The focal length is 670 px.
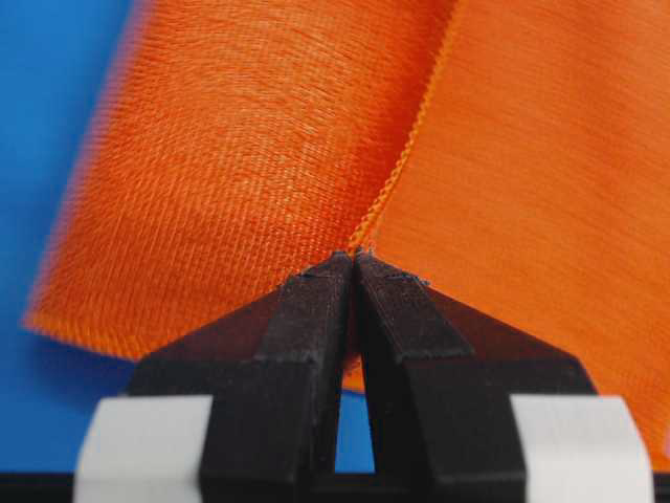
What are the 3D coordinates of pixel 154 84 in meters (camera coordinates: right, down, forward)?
(-0.049, -0.048, 0.195)

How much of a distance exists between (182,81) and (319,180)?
50 mm

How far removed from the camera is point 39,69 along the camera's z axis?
0.197m

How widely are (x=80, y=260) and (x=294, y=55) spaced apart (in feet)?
0.282

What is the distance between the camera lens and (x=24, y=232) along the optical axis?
192 mm

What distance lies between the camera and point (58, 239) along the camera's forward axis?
192mm

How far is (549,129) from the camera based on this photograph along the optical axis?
0.208 m

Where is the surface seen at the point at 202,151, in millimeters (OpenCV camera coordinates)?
(-34, -27, 191)

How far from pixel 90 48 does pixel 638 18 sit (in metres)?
0.174

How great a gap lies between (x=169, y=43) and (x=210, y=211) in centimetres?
5.3

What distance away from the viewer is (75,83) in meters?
0.197

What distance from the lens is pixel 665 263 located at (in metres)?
0.201

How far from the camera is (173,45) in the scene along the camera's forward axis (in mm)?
197

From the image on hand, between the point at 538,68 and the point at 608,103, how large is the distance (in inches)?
0.98

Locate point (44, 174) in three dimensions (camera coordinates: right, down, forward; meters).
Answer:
(-0.081, -0.021, 0.194)

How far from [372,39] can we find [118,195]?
0.289ft

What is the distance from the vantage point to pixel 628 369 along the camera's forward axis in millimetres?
195

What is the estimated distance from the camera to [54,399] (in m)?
0.187
